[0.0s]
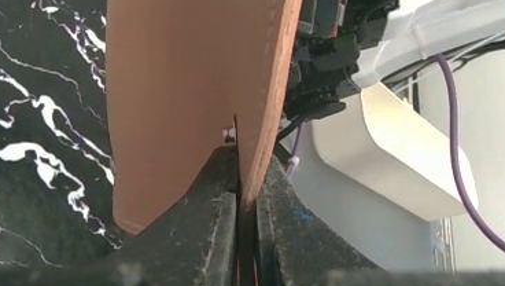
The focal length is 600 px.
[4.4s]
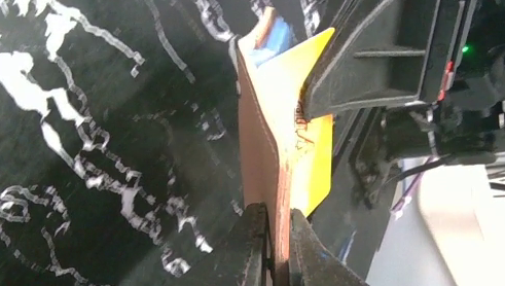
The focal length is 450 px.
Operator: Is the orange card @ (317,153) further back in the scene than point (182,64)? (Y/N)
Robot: N.
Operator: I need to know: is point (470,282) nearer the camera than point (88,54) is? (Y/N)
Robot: N.
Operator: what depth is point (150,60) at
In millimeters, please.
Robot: 248 millimeters.
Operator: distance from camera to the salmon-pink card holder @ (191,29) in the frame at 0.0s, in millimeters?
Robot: 127 millimeters.
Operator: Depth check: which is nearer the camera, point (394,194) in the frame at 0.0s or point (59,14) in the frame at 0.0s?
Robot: Point (59,14) in the frame at 0.0s.
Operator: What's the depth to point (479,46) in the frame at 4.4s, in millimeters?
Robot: 303 millimeters.
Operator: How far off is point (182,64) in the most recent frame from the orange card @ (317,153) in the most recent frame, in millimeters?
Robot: 112 millimeters.
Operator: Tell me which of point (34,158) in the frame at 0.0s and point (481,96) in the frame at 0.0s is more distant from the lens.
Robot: Point (481,96) in the frame at 0.0s.
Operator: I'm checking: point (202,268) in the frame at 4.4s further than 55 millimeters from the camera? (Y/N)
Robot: Y.
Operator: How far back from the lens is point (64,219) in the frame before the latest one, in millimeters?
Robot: 423 millimeters.
